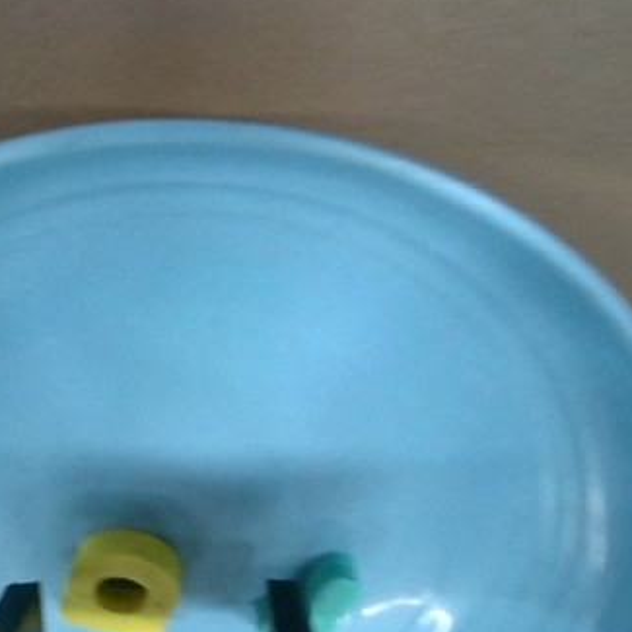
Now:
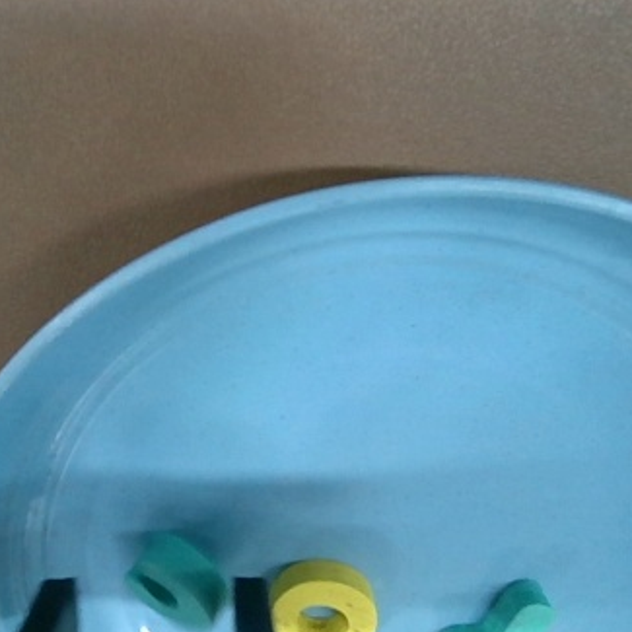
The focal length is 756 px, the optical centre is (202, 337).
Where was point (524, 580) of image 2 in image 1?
[334, 553]
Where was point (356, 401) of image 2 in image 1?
[153, 364]
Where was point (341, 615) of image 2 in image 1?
[141, 587]
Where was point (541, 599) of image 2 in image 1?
[349, 574]
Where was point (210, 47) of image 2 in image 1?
out of view
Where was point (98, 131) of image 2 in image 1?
out of view
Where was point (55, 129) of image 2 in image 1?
out of view
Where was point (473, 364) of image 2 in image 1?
[274, 329]
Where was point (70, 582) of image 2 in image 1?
on the gripper
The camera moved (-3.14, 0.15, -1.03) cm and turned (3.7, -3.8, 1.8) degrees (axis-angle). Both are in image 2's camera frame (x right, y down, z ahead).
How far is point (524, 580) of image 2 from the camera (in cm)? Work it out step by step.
Same point in image 1: (334, 553)
Lens distortion: small
Corrected for the turn = (334, 553) rotated by (-3.7, 3.8, -1.8) degrees = (398, 605)
Parallax in x = 398 - 524 = -126 px
Pixels from centre = 398 - 202 = 196 px
Depth = (focal length * move right - pixels from centre * move ahead) / parallax = (756 * (-3.14) - 196 * (-1.03)) / (-126) = (-2373.84 - (-201.88)) / (-126) = -2171.96 / (-126) = 17.2 cm
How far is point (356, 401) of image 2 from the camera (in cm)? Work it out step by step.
Same point in image 1: (153, 364)
Lens distortion: small
Corrected for the turn = (153, 364) rotated by (-3.7, 3.8, -1.8) degrees = (205, 414)
Parallax in x = 205 - 356 = -151 px
Pixels from centre = 205 - 202 = 3 px
Depth = (focal length * move right - pixels from centre * move ahead) / parallax = (756 * (-3.14) - 3 * (-1.03)) / (-151) = (-2373.84 - (-3.09)) / (-151) = -2370.75 / (-151) = 15.7 cm
